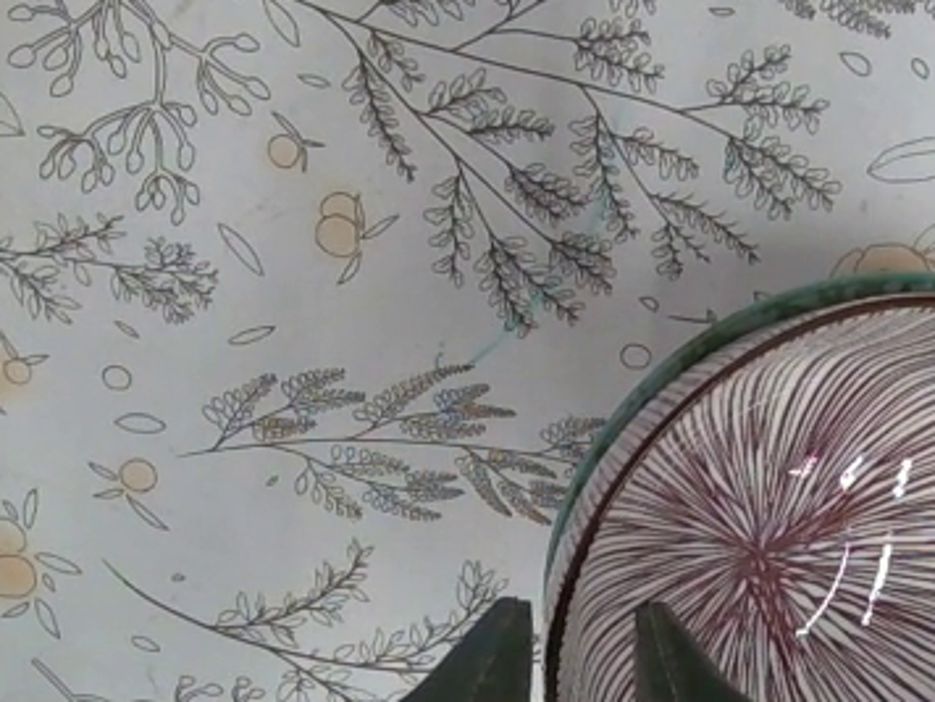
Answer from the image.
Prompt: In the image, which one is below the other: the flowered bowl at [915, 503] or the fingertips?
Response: The fingertips appear below the flowered bowl at [915, 503] in the image.

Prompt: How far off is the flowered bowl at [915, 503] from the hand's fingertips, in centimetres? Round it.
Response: Distance is 7 cm.

